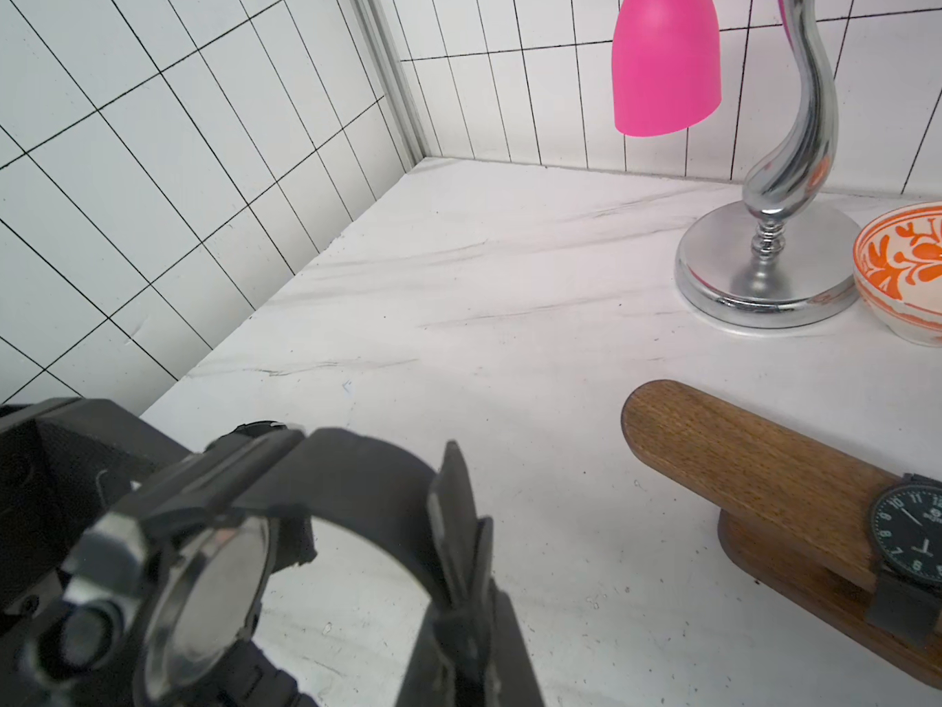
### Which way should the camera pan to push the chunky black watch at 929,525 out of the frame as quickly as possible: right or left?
left

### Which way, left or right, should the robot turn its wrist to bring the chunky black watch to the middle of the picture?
right

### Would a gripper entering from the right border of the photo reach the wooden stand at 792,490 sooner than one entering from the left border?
yes

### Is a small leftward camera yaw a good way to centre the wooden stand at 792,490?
no

